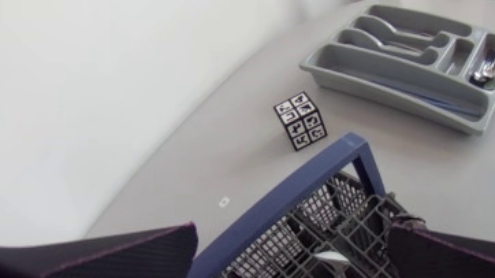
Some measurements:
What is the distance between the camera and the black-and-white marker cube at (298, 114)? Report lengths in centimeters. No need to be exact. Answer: Close to 48 centimeters.
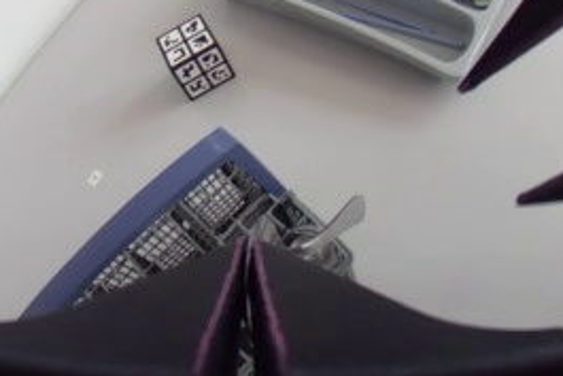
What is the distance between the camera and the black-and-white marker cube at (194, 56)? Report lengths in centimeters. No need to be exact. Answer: Close to 51 centimeters.
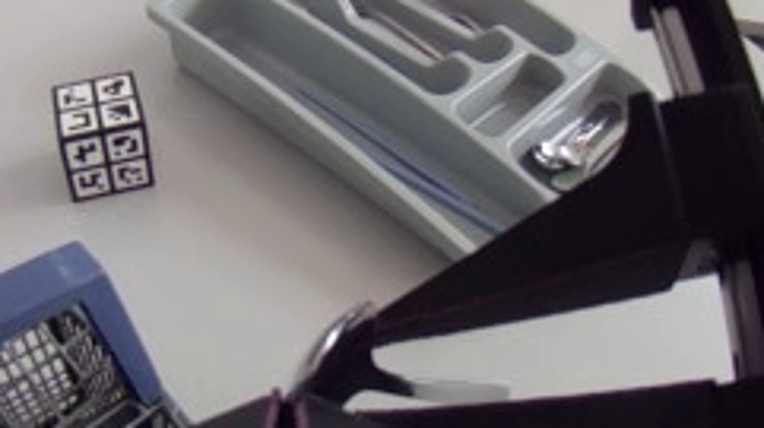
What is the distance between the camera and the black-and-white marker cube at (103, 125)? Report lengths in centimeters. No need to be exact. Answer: Close to 46 centimeters.
